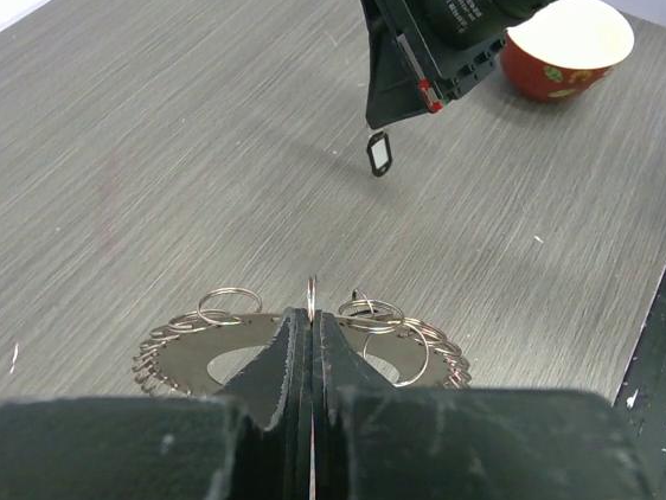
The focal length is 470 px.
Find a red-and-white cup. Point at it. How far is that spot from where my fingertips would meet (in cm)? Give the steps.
Where the fingertips would meet: pixel (310, 320), depth: about 14.9 cm
Red-and-white cup: pixel (574, 42), depth: about 45.5 cm
Ahead = object depth - fingertip depth = 45.5 - 14.9 = 30.6 cm
Right of the fingertips: about 25.3 cm
Down from the fingertips: about -23.7 cm
Total distance = sqrt(ahead^2 + right^2 + down^2) = sqrt(30.6^2 + 25.3^2 + (-23.7)^2) = 46.2 cm
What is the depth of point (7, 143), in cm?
43.5
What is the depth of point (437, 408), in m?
0.034
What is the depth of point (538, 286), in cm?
36.5
